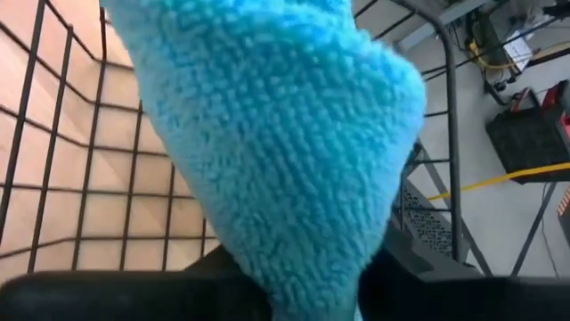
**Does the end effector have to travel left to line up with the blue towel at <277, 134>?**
Yes

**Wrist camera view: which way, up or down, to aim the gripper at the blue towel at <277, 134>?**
Up

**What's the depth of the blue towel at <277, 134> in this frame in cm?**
5.7 cm

